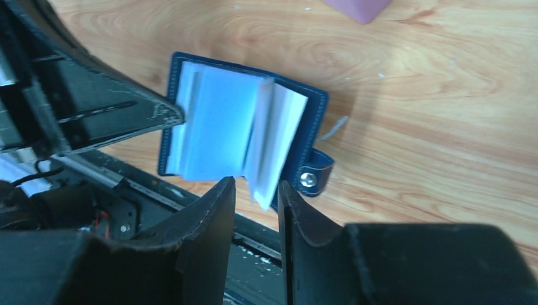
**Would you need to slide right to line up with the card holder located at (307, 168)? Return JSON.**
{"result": true}

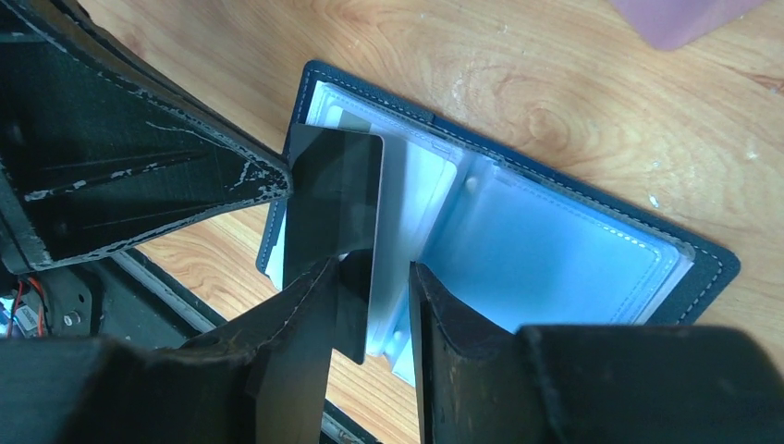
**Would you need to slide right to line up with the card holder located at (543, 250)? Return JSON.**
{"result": true}

